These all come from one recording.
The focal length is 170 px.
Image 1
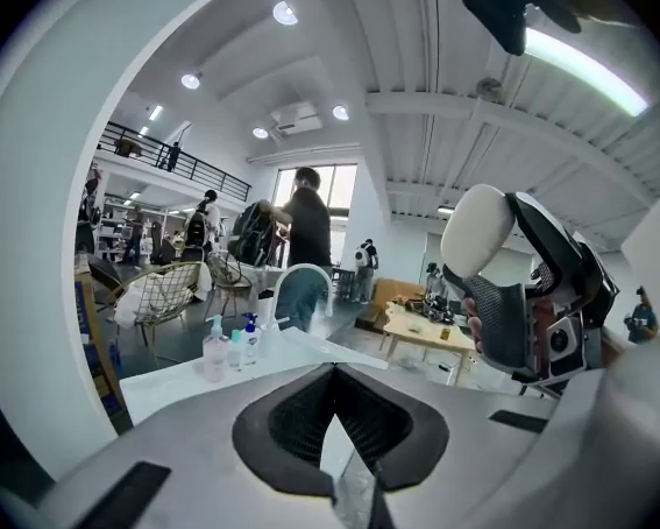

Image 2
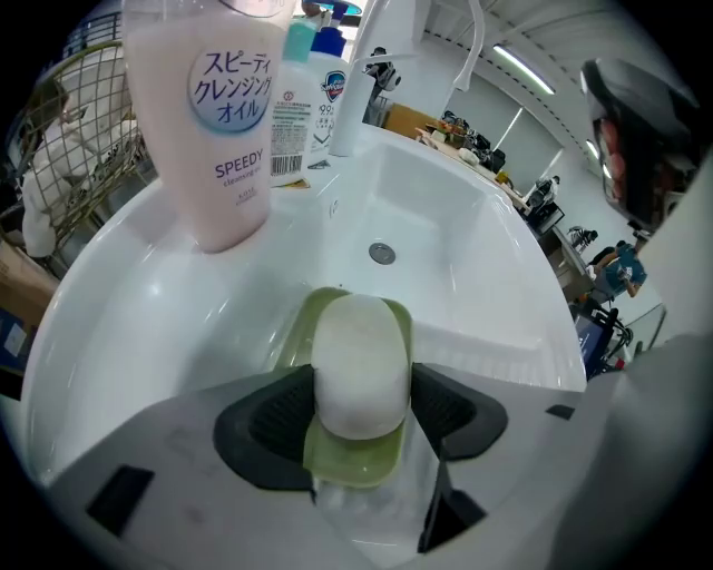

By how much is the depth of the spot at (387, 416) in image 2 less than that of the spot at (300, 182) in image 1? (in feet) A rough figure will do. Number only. 4
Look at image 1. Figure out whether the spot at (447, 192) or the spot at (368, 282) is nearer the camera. spot at (447, 192)
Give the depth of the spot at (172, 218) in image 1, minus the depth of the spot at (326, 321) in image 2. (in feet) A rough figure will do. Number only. 13
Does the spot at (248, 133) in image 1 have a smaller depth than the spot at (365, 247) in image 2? Nope.
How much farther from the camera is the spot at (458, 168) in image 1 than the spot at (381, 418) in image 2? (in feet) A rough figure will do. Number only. 7
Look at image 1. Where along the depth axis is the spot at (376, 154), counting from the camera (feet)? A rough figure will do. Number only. 7
